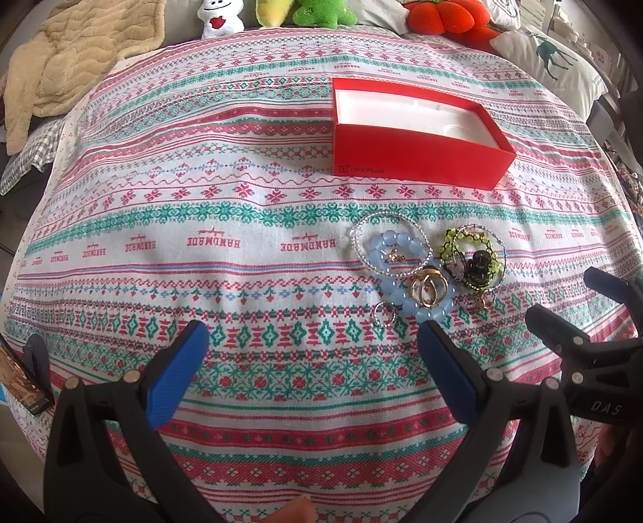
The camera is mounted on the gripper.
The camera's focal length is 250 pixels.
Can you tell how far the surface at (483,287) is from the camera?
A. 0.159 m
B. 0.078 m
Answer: A.
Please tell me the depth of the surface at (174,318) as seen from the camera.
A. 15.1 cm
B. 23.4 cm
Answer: A.
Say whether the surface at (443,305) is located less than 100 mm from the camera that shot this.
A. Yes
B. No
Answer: B.
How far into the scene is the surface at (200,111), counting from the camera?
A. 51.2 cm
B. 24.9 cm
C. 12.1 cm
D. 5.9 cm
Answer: B.
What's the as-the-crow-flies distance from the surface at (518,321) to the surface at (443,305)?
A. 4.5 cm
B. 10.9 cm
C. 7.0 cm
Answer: C.
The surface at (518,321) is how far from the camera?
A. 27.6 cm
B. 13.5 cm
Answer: B.
